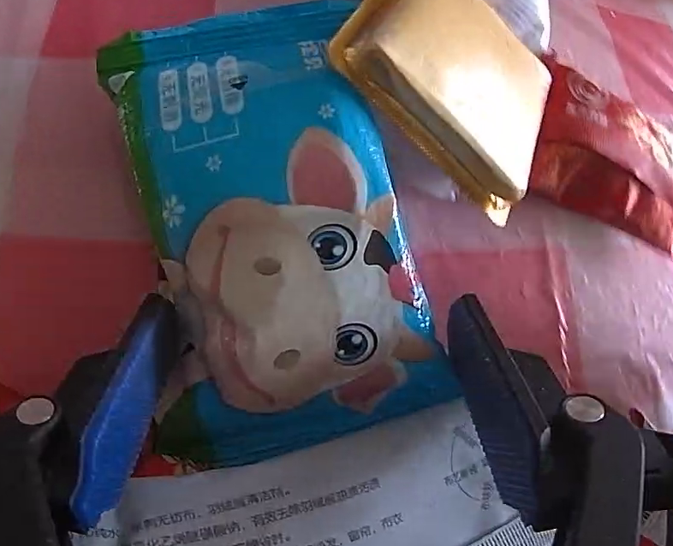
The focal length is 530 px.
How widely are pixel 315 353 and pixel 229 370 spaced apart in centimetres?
1.8

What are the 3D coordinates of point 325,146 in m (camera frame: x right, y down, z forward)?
(-0.002, -0.027, 0.111)

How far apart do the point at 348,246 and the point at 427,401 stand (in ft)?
0.129

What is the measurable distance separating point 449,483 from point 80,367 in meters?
0.085

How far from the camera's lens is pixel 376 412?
11.2cm

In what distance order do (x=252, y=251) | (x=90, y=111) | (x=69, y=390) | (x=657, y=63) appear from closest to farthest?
(x=69, y=390)
(x=252, y=251)
(x=90, y=111)
(x=657, y=63)

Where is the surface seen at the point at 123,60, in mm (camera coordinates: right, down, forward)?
(-52, -50, 112)

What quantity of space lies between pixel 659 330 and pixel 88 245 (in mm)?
187

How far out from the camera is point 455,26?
125 millimetres

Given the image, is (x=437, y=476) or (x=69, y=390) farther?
(x=437, y=476)

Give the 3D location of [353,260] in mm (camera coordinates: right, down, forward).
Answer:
(3, -3, 111)

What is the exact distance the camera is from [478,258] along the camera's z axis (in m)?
0.154

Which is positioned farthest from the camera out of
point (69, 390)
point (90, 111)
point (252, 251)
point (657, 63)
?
point (657, 63)

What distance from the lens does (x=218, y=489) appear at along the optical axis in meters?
0.104

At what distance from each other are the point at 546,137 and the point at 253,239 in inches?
3.99

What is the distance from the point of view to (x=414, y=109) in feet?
0.389

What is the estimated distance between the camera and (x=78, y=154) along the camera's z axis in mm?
134

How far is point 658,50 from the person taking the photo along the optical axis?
20.5cm

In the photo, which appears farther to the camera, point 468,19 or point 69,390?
point 468,19

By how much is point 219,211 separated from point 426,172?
0.237 ft

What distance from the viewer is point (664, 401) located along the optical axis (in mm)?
157

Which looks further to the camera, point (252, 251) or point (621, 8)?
point (621, 8)

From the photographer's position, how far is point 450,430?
12.0 centimetres
